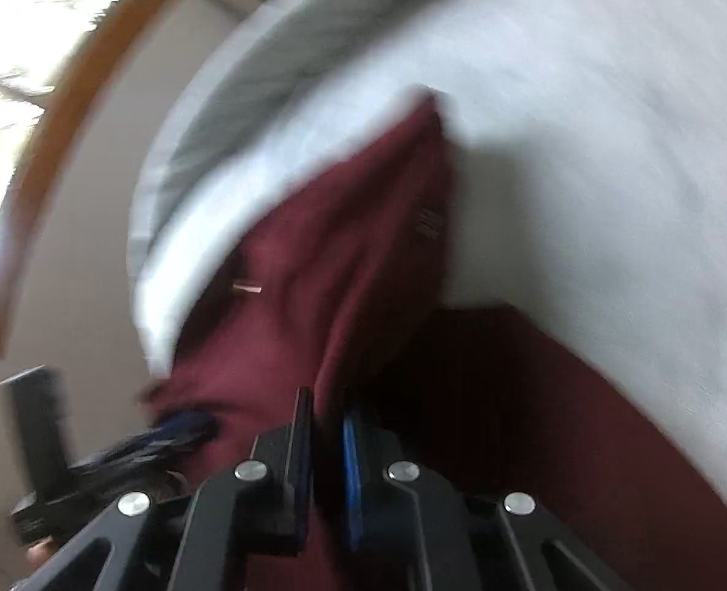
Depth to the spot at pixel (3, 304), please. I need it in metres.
0.847 m

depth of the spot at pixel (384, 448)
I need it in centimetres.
8.4 cm

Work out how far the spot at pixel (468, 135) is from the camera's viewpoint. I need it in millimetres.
244 mm

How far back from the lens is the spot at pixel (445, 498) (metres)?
0.064 m

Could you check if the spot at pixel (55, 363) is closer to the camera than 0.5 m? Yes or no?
no

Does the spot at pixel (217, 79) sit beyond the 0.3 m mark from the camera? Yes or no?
yes

